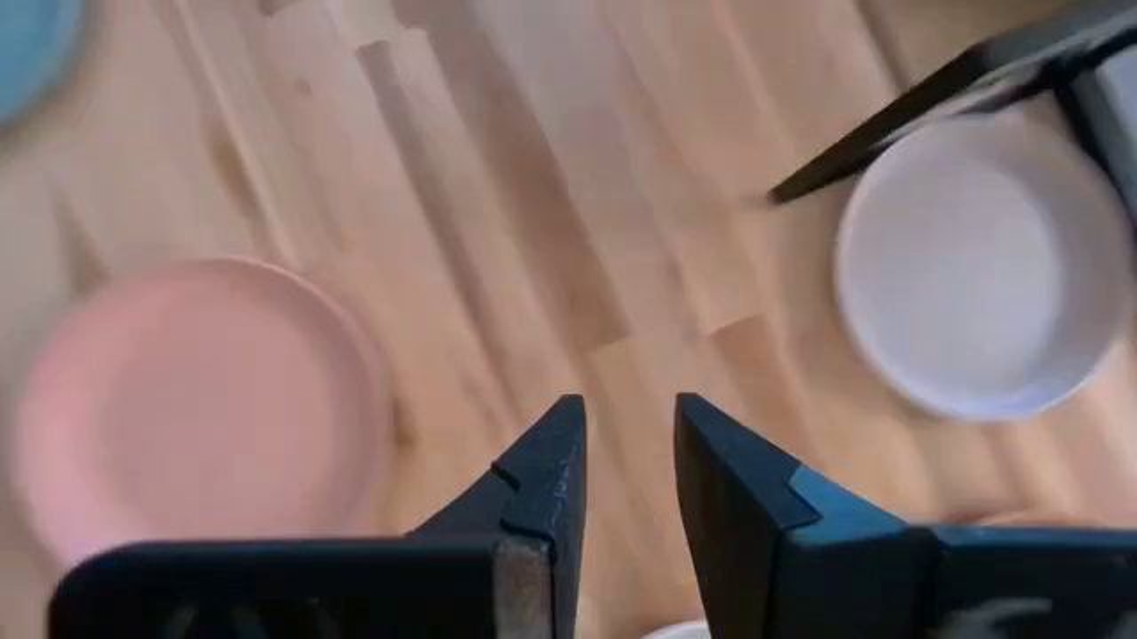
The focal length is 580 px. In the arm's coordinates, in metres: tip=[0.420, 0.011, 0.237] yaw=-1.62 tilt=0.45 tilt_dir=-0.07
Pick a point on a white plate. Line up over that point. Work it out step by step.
White plate: at (985, 277)
Going straight down, the gripper lands at: (593, 385)
Offset right in the image: about 0.254 m
Offset up in the image: about 0.070 m
Image right, in the arm's axes = (cos(yaw), sin(yaw)) = (cos(-1.62), sin(-1.62)) = (-0.049, -0.999)
Image up, in the arm's axes = (-sin(yaw), cos(yaw)) = (0.999, -0.049)
Move = offset right * image right + offset up * image up = 0.254 * (-0.049, -0.999) + 0.070 * (0.999, -0.049) = (0.057, -0.257) m
Target = tip + move = (0.420, 0.011) + (0.057, -0.257) = (0.477, -0.246) m
Length of the move = sqrt(0.057^2 + (-0.257)^2) = 0.263 m
Lined up before the move (within 0.02 m)? 0.263 >= 0.02, so no
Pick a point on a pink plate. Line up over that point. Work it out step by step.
Pink plate: at (203, 423)
Going straight down, the gripper lands at: (593, 385)
Offset right in the image: about -0.231 m
Offset up in the image: about -0.022 m
Image right, in the arm's axes = (cos(yaw), sin(yaw)) = (cos(-1.62), sin(-1.62)) = (-0.049, -0.999)
Image up, in the arm's axes = (-sin(yaw), cos(yaw)) = (0.999, -0.049)
Move = offset right * image right + offset up * image up = -0.231 * (-0.049, -0.999) + (-0.022) * (0.999, -0.049) = (-0.011, 0.232) m
Target = tip + move = (0.420, 0.011) + (-0.011, 0.232) = (0.409, 0.243) m
Length of the move = sqrt((-0.011)^2 + 0.232^2) = 0.232 m
Lined up before the move (within 0.02 m)? 0.232 >= 0.02, so no
